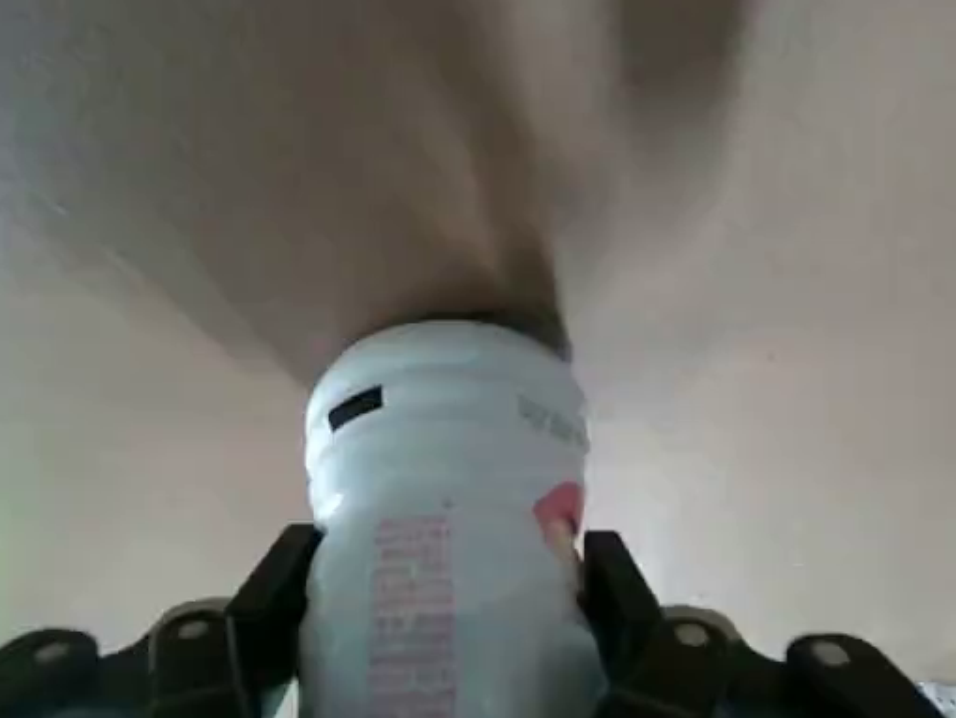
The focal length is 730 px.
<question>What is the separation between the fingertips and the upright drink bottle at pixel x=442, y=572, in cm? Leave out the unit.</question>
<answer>4</answer>
